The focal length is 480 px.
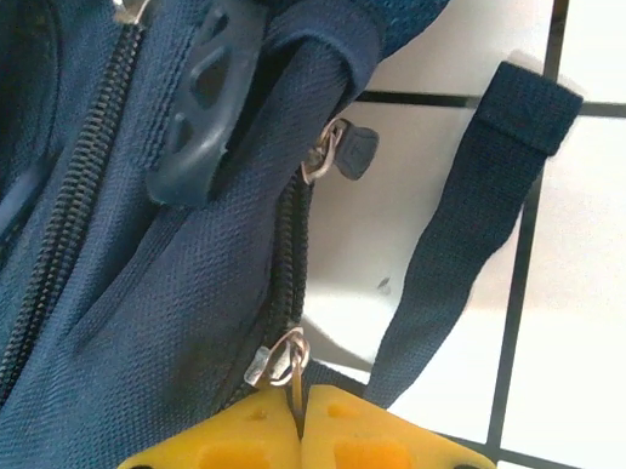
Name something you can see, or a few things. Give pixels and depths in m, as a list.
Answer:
- navy strap (474, 210): 0.139 m

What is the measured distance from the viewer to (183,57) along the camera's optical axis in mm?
78

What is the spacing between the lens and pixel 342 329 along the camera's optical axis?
0.151 metres

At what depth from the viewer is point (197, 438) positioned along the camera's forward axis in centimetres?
7.0

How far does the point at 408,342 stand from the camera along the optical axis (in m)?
0.142

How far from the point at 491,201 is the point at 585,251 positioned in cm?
2.8

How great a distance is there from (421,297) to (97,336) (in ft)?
0.308

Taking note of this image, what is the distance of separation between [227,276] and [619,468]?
0.123 meters

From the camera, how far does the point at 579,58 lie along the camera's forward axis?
0.444 feet

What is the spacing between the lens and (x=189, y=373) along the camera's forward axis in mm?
77

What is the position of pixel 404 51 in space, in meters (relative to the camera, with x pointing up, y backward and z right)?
(0.056, -0.148, 0.028)

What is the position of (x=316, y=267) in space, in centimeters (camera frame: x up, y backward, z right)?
(-1.0, -15.3, 0.1)

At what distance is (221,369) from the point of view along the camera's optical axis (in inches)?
3.24

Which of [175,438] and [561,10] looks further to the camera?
[561,10]

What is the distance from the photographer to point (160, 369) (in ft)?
0.241

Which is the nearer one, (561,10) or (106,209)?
(106,209)

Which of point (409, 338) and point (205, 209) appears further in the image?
point (409, 338)
